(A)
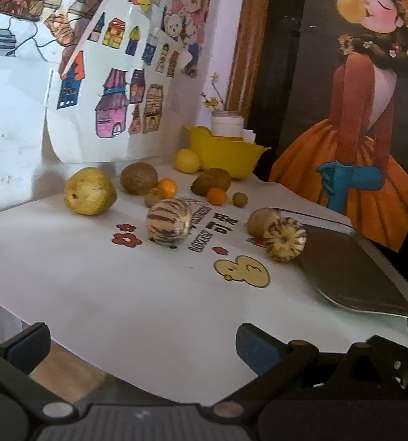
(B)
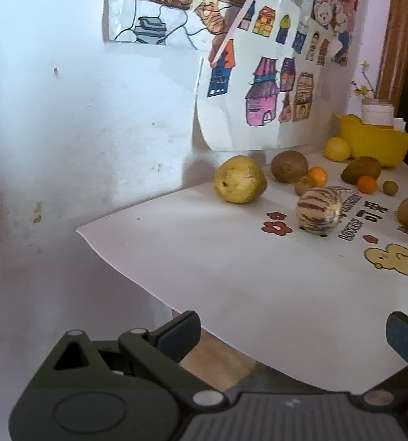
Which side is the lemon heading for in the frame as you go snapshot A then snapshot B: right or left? right
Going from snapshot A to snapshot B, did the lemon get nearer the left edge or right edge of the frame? right edge
